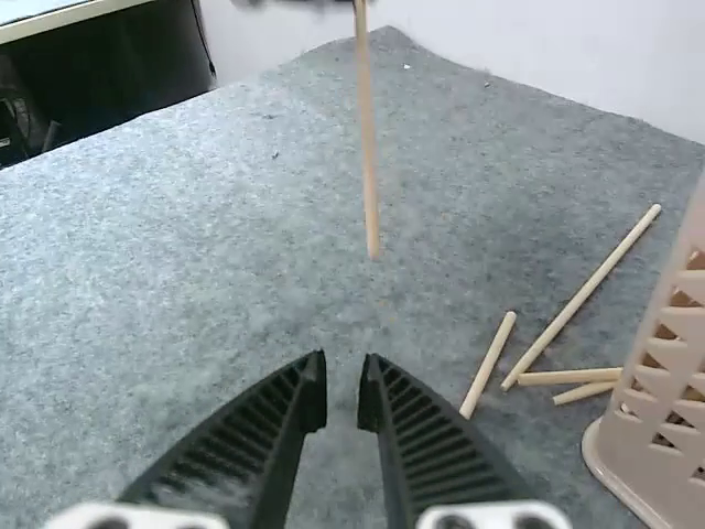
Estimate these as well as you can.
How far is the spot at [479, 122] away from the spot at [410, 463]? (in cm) Best guess: 42.4 centimetres.
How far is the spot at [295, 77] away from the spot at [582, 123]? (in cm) Best guess: 31.7 centimetres.
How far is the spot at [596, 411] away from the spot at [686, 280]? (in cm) Best guess: 12.0 centimetres.
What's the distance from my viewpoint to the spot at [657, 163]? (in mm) 397 millimetres or so.
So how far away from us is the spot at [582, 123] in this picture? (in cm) It's roughly 44.8 centimetres from the lens.
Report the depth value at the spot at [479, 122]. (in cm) Roughly 46.7 centimetres.
